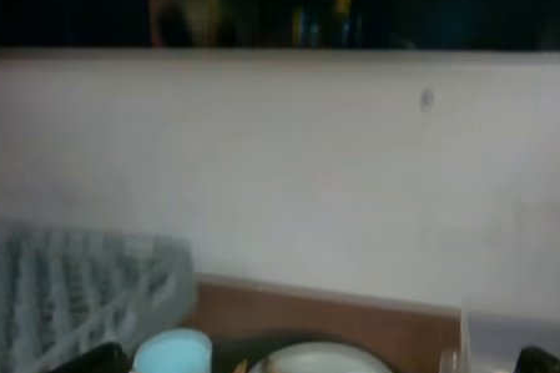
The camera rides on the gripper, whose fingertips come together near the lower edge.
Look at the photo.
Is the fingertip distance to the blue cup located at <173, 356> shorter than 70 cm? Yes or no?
Yes.
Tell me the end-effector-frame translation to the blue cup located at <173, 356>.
15.9 cm to the left, then 25.1 cm down, then 26.4 cm forward.
